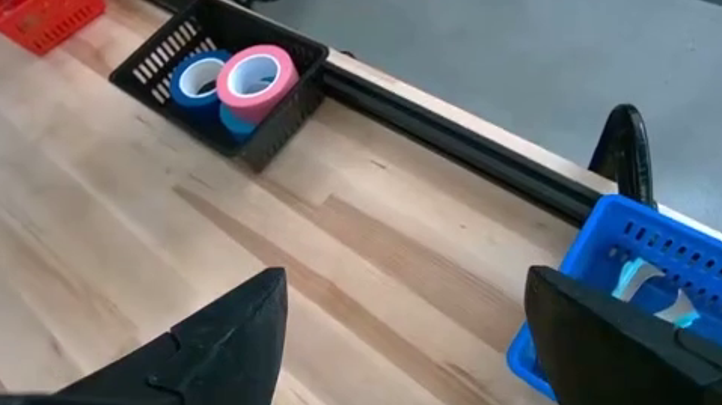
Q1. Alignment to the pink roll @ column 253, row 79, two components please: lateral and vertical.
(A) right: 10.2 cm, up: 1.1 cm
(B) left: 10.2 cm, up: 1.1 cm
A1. B

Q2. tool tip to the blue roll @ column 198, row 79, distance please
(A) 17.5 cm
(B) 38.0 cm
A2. B

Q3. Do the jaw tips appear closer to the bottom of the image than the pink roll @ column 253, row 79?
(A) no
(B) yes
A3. B

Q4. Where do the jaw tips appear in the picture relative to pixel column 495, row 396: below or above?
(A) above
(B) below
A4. A

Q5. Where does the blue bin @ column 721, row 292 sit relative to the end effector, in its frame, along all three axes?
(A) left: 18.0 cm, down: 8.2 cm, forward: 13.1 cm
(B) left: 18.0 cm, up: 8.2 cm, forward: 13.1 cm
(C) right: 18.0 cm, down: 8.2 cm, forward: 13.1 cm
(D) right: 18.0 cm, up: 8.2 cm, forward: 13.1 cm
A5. C

